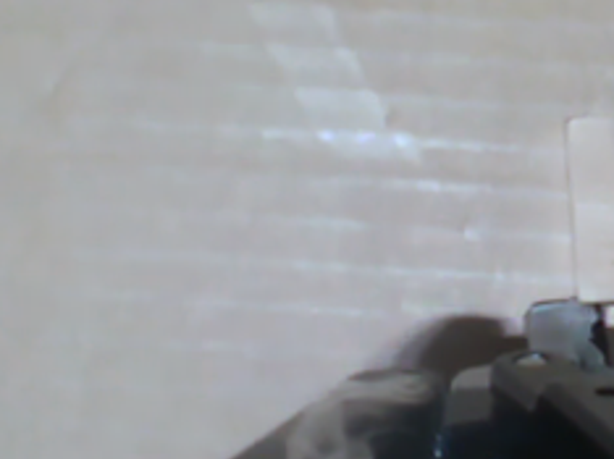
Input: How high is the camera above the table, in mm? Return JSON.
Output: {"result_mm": 224}
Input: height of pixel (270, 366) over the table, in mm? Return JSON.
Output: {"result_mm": 0}
